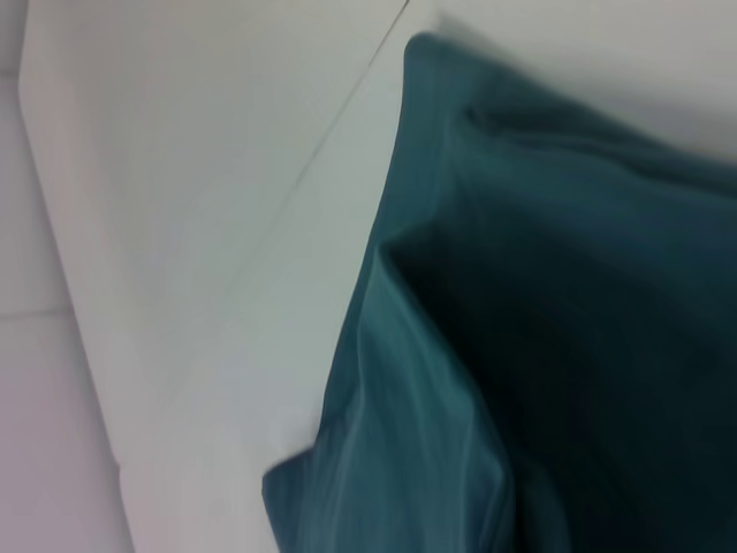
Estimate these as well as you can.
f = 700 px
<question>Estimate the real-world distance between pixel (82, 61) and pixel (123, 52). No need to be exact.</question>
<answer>0.14 metres</answer>
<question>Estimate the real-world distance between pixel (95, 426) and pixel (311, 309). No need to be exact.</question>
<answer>0.58 metres</answer>
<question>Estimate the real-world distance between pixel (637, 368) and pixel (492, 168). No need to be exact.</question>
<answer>0.09 metres</answer>
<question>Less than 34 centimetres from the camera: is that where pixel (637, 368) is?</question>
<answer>Yes</answer>
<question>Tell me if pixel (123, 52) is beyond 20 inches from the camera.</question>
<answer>Yes</answer>
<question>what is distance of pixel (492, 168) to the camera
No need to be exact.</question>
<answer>0.27 metres</answer>
